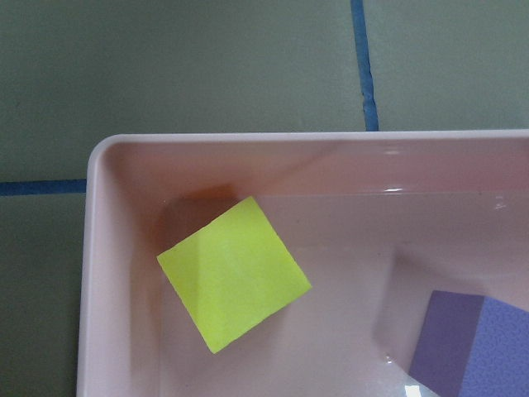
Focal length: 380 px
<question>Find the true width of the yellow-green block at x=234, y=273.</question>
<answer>6.3 centimetres</answer>
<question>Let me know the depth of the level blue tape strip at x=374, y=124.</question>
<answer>29.3 centimetres</answer>
